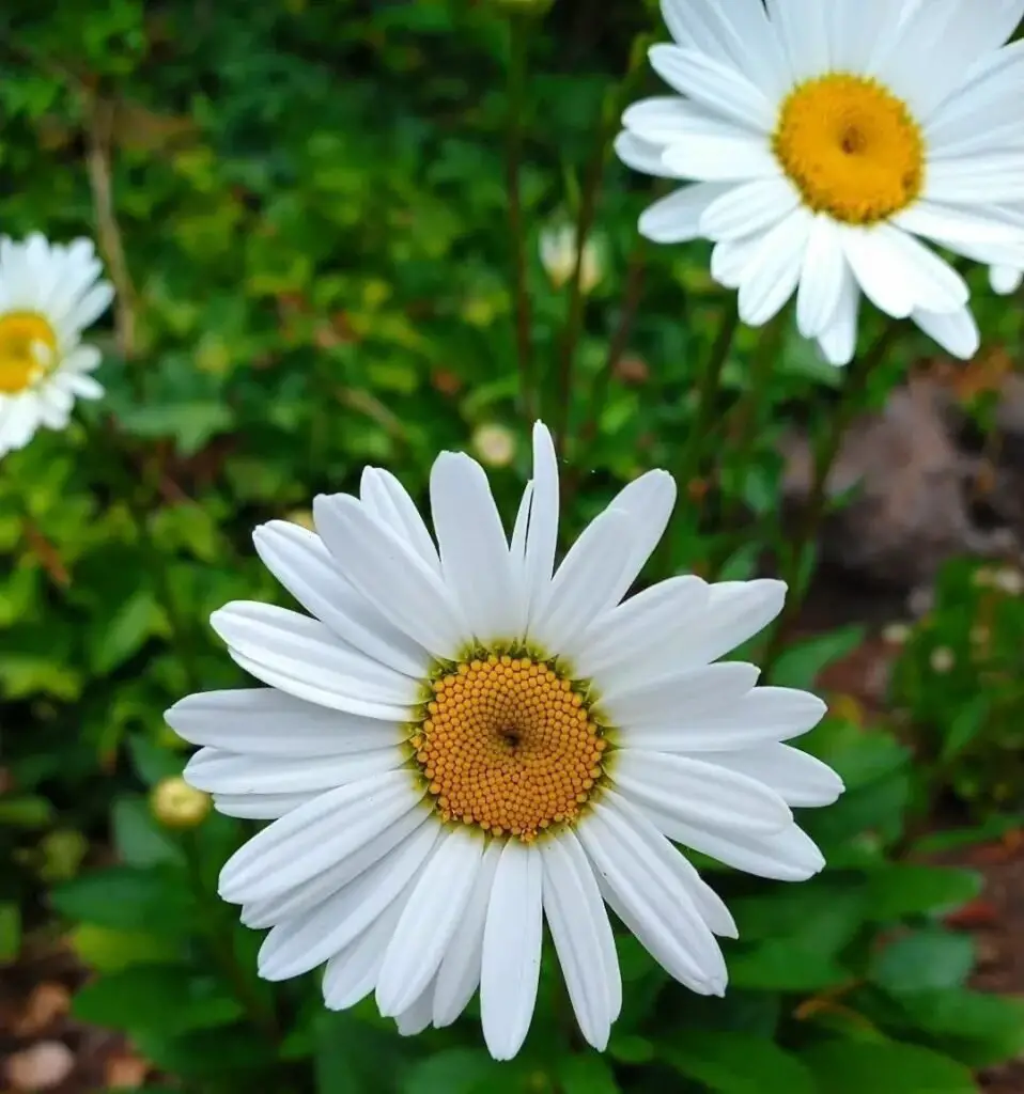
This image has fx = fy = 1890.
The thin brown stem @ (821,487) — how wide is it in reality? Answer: Around 0.3 centimeters
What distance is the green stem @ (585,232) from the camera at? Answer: Around 34.0 centimeters
